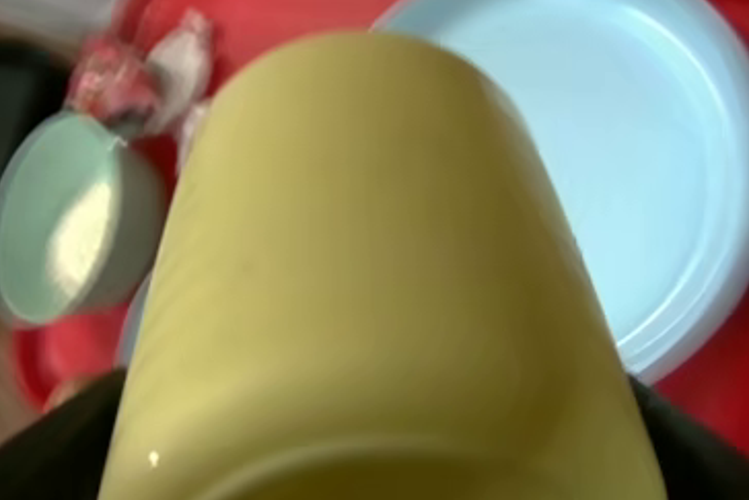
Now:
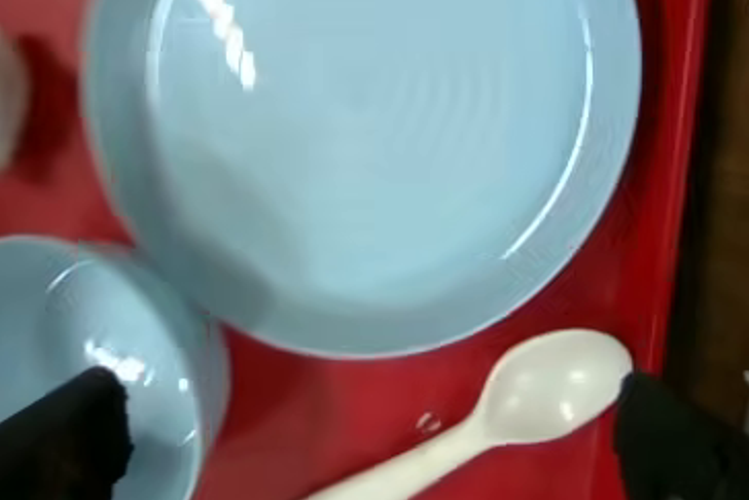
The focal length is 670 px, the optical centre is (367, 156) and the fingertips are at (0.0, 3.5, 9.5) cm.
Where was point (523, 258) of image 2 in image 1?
[636, 344]
